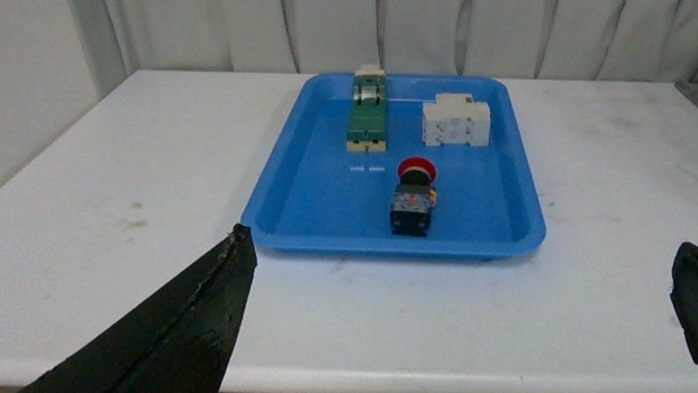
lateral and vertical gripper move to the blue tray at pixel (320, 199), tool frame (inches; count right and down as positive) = (-4, 10)
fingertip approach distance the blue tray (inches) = 13
